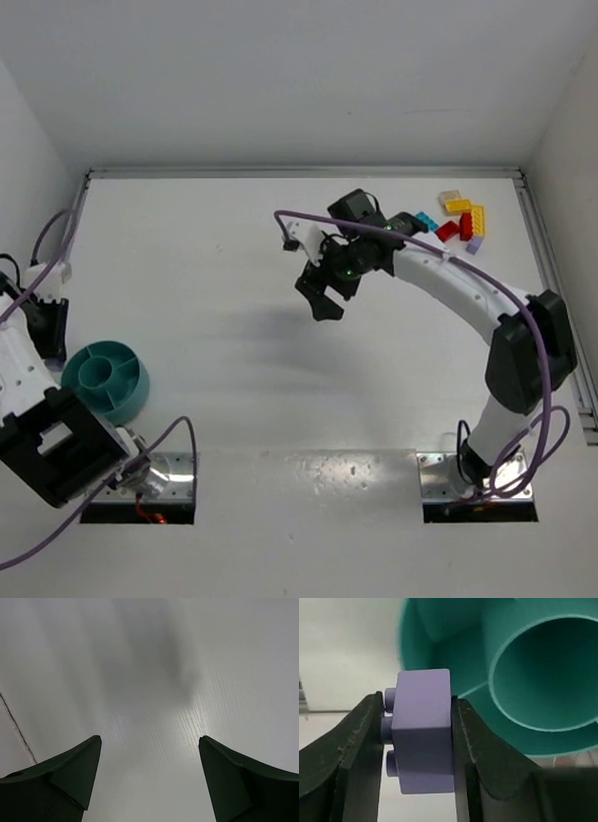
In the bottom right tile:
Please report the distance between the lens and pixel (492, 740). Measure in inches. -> 4.0
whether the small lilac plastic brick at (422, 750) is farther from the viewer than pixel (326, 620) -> no
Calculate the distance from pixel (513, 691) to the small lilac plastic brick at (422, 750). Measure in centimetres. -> 8.4
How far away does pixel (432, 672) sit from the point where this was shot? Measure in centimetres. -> 14.7
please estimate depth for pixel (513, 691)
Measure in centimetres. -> 20.4
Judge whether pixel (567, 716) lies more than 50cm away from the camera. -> no
